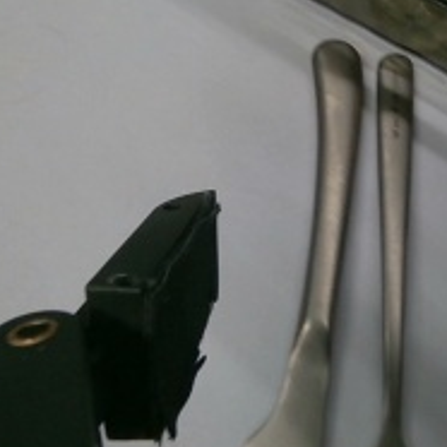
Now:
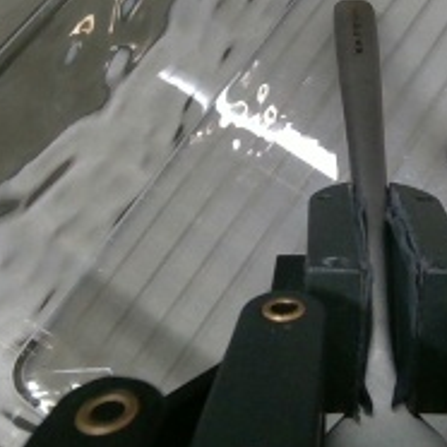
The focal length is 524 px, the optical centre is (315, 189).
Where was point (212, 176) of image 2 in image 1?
out of view
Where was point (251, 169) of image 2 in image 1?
out of view
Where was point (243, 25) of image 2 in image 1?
out of view
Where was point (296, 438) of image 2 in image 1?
on the gripper
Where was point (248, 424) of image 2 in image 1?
on the gripper
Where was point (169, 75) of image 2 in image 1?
out of view
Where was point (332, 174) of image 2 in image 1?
out of view
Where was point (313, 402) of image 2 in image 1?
on the gripper
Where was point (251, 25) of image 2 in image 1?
out of view
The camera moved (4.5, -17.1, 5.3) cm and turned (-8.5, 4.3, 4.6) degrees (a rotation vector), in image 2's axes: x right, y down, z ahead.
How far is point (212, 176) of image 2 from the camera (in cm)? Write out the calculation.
Same point in image 1: out of view, so can't triangulate
Estimated depth: about 16.1 cm
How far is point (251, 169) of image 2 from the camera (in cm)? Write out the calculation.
Same point in image 1: out of view, so can't triangulate
Estimated depth: about 16.1 cm
